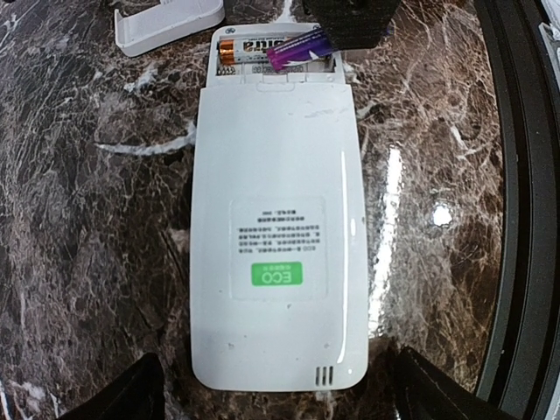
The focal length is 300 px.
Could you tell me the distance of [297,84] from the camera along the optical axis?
0.323 ft

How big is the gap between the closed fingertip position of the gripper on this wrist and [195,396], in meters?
0.04

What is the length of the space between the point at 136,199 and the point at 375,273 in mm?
95

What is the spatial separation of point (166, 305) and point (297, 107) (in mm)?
84

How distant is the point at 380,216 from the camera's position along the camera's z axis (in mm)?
105

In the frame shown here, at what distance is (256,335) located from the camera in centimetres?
8.3

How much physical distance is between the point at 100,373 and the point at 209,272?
7.2 centimetres

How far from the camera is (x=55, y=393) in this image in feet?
0.31

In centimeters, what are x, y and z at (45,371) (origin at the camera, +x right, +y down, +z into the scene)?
(-10.5, 7.4, 9.7)

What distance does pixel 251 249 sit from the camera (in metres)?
0.09

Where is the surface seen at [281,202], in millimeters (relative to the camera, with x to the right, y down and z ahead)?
(3, -3, 90)

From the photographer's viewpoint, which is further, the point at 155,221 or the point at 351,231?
the point at 155,221

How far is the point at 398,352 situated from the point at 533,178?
104 millimetres

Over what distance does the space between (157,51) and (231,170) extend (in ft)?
0.27

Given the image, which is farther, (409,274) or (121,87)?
(121,87)

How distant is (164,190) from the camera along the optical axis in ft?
0.36

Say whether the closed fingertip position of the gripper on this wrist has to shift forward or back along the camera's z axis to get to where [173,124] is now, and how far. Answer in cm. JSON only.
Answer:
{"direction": "forward", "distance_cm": 2.3}

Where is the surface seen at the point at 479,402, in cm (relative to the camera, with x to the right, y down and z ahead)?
(5.2, 4.8, 5.2)

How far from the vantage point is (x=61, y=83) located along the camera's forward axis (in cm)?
12.5

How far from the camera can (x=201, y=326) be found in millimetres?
84

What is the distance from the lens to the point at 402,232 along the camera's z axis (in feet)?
0.34

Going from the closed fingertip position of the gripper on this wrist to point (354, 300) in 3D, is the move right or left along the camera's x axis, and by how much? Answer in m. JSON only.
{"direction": "right", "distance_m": 0.022}

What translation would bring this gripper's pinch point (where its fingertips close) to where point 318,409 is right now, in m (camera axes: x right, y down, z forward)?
(0.015, 0.019, 0.000)

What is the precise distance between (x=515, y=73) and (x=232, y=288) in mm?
180

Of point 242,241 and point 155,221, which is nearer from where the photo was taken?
point 242,241
